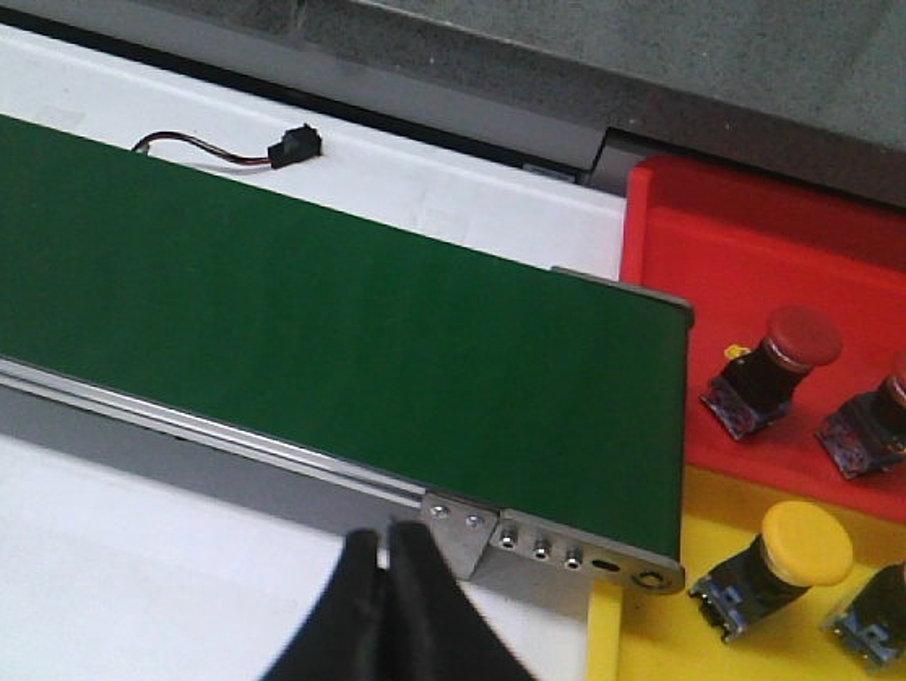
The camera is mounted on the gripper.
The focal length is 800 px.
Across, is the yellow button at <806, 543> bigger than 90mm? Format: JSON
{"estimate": false}
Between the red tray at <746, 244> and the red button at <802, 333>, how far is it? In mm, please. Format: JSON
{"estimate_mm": 173}
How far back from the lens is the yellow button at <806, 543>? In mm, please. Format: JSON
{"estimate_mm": 336}
